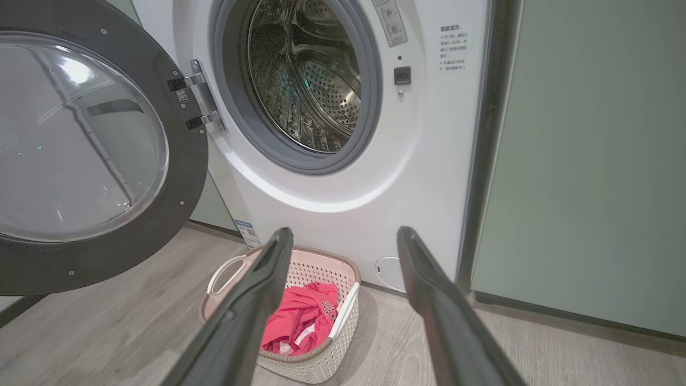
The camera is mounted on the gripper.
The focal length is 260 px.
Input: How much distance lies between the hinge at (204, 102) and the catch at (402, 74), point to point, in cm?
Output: Approximately 42.0 cm.
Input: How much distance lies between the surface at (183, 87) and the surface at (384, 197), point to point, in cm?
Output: Approximately 44.9 cm.
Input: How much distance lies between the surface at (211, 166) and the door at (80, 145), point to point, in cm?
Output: Approximately 28.3 cm.
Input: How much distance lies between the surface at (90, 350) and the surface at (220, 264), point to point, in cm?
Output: Approximately 39.1 cm.
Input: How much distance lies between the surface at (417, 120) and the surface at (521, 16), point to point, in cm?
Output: Approximately 16.3 cm.
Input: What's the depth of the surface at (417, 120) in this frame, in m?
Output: Close to 0.391 m.
